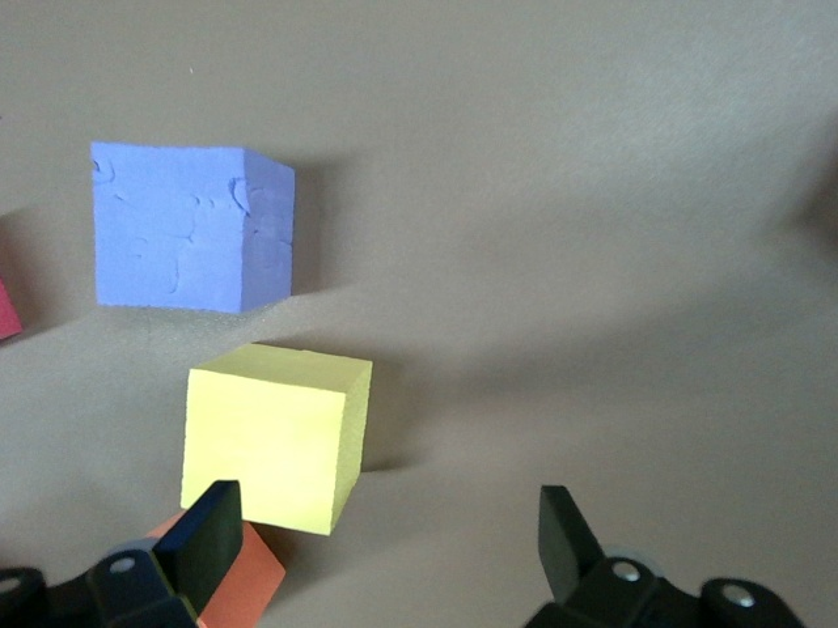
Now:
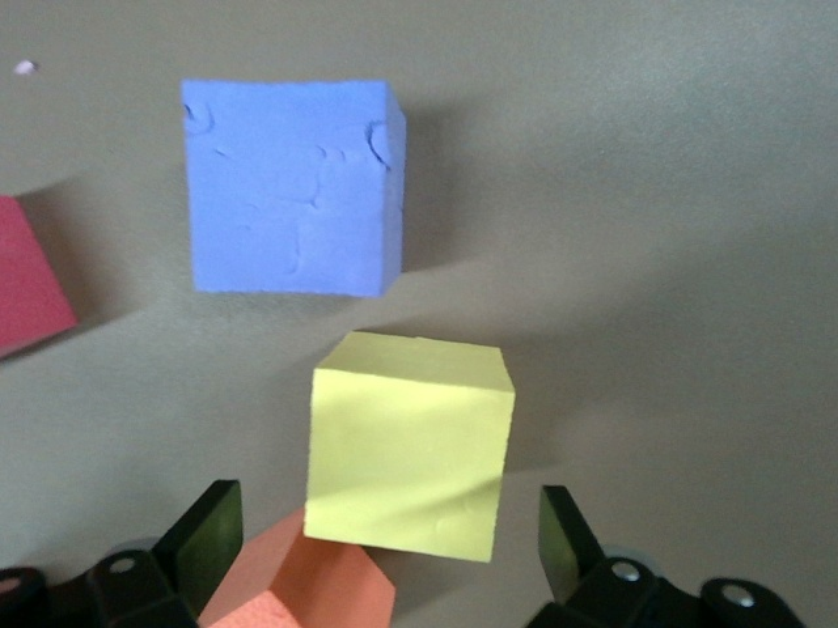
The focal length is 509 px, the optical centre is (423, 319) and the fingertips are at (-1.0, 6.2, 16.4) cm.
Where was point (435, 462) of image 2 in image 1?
[286, 448]
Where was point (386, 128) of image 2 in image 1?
[247, 183]
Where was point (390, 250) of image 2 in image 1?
[258, 276]
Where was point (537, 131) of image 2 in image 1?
[402, 182]
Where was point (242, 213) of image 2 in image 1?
[136, 245]
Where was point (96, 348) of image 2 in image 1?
[37, 351]
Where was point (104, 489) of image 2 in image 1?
[38, 475]
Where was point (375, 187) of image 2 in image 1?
[236, 228]
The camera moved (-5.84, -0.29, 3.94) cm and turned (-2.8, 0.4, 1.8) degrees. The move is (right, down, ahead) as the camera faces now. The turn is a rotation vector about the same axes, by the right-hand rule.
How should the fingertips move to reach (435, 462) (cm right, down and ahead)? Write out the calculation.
Same point in image 1: (286, 448)
Lens distortion: small
Without the rotation = (286, 448) rotated by (2.8, -0.4, -1.8) degrees = (287, 426)
Shift in x = 287 − 435 = -148 px
Pixels from centre = 287 − 423 = -136 px
Depth = (focal length × move right − pixels from centre × move ahead) ÷ shift = (509 × (-5.84) − (-136) × 3.94) ÷ (-148) = (-2972.56 − (-535.84)) ÷ (-148) = -2436.72 ÷ (-148) = 16.5 cm
Right of the camera = (x − centre x) × depth ÷ focal length = (435 − 423) × 16.5 ÷ 509 = 0.4 cm
Down from the camera = (y − centre y) × depth ÷ focal length = (462 − 319) × 16.5 ÷ 509 = 4.6 cm
Offset = (right, down, depth) − fingertips = (0.4, 4.6, 16.5) − (-1.0, 6.2, 16.4) = (1.4, -1.6, 0.1) cm
Would closing now pinch that exact spot? maybe
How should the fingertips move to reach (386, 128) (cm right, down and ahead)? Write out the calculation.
Same point in image 1: (247, 183)
Lens distortion: small
Without the rotation = (247, 183) rotated by (2.8, -0.4, -1.8) degrees = (236, 161)
Shift in x = 236 − 386 = -150 px
Pixels from centre = 236 − 423 = -187 px
Depth = (focal length × move right − pixels from centre × move ahead) ÷ shift = (509 × (-5.84) − (-187) × 3.94) ÷ (-150) = (-2972.56 − (-736.78)) ÷ (-150) = -2235.78 ÷ (-150) = 14.9 cm
Right of the camera = (x − centre x) × depth ÷ focal length = (386 − 423) × 14.9 ÷ 509 = -1.1 cm
Down from the camera = (y − centre y) × depth ÷ focal length = (128 − 319) × 14.9 ÷ 509 = -5.6 cm
Offset = (right, down, depth) − fingertips = (-1.1, -5.6, 14.9) − (-1.0, 6.2, 16.4) = (-0.1, -11.8, -1.5) cm
Would closing now pinch that exact spot? no
